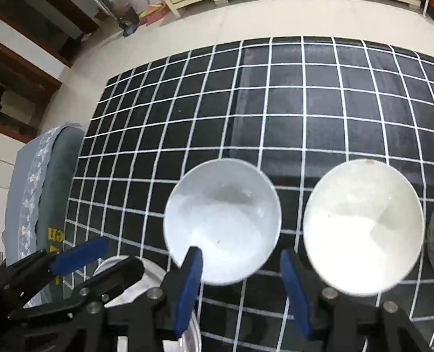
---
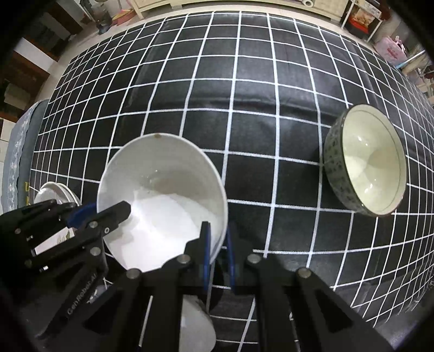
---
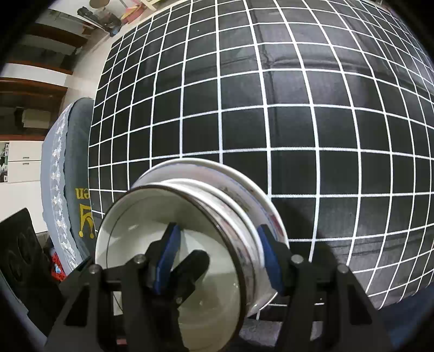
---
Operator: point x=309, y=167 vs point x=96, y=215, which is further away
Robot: That's point x=96, y=215.
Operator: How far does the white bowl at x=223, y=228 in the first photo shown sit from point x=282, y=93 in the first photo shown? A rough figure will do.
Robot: Roughly 7 inches in a straight line.
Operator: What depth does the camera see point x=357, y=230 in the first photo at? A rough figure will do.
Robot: 7 inches.
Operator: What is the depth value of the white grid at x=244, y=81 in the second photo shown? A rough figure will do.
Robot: I'd say 8 inches.
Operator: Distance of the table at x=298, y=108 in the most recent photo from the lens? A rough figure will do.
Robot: Close to 5 inches.
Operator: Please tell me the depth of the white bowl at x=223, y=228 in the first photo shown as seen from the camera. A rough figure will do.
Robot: Looks like 9 inches.
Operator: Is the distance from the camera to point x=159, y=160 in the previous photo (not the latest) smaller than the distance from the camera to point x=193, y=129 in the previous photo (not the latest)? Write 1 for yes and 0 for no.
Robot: 1
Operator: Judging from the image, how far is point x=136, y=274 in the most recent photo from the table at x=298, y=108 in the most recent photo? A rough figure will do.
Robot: About 7 inches apart.
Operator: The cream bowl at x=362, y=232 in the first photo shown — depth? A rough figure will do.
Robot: I'd say 7 inches.
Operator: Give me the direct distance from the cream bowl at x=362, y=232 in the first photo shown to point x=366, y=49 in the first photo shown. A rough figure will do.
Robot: Straight line: 11 inches.
